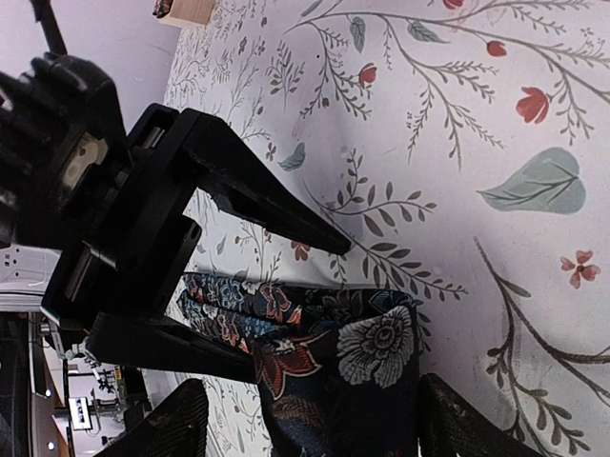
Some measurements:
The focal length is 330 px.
3D dist the point at (x=395, y=149) to the point at (x=75, y=267) = 14 cm
farther one between the point at (x=259, y=328) and the point at (x=75, y=267) = The point at (x=259, y=328)
line length the point at (x=403, y=70) to the point at (x=347, y=397) = 12 cm
distance from camera to the point at (x=395, y=149) = 12 cm
estimated depth of the point at (x=403, y=70) = 12 cm
the point at (x=347, y=397) z-depth = 7 cm
